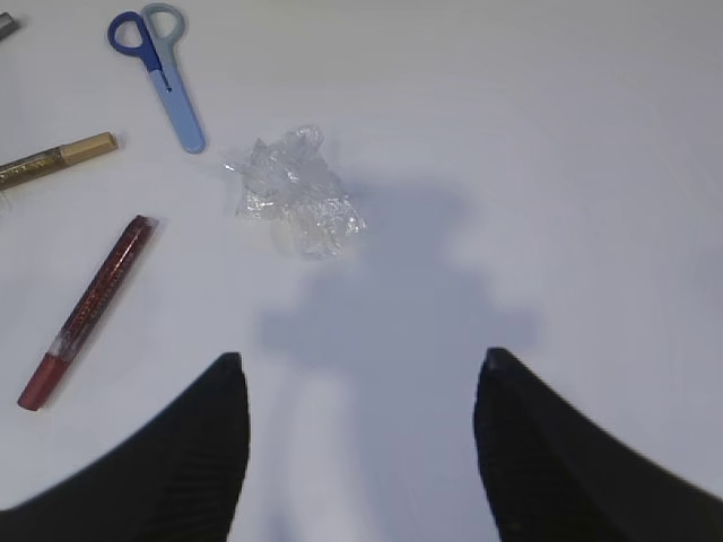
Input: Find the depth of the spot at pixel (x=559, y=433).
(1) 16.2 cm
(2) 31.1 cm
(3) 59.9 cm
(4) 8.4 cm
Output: 4
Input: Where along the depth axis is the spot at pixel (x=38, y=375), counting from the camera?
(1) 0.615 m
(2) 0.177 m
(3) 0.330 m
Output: 3
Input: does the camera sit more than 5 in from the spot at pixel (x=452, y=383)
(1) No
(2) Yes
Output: 2
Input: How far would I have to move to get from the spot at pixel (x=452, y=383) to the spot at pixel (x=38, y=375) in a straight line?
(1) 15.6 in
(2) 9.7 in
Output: 2
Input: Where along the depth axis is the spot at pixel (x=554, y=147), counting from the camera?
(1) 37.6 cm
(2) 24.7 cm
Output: 1
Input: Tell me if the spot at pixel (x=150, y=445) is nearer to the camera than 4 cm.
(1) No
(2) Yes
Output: 1
